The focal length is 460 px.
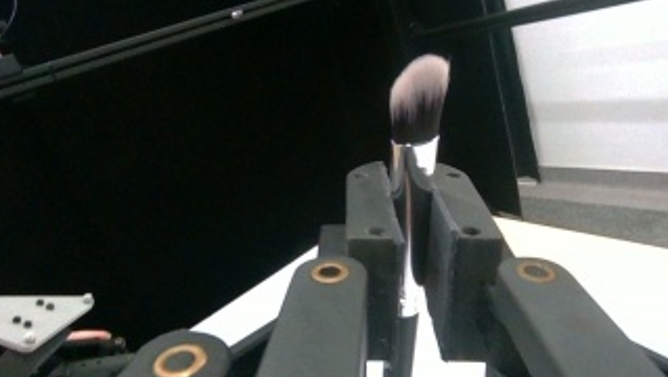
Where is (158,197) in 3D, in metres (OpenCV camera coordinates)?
(-0.452, 0.024, 1.206)

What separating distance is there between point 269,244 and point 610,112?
1288 millimetres

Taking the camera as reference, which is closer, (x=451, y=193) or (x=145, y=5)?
(x=451, y=193)

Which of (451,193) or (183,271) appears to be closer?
(451,193)

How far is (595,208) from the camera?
1.610 metres

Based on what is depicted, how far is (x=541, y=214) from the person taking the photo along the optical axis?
1.704 meters

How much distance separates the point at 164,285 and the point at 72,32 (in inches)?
25.98

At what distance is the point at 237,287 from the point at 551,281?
1.359 m

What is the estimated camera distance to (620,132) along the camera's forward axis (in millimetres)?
1589

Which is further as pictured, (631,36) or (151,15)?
(631,36)

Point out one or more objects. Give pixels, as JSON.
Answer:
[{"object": "makeup brush", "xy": [417, 105]}]

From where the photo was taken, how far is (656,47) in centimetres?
136.8

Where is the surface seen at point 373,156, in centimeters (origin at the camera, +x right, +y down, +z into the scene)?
(13.9, -11.2, 156.1)

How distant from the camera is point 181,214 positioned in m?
1.242

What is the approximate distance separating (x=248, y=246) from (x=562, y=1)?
3.447ft

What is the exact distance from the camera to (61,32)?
1.065 meters

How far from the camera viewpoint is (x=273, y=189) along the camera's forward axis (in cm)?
137.7

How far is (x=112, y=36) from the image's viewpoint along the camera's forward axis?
1.117 m
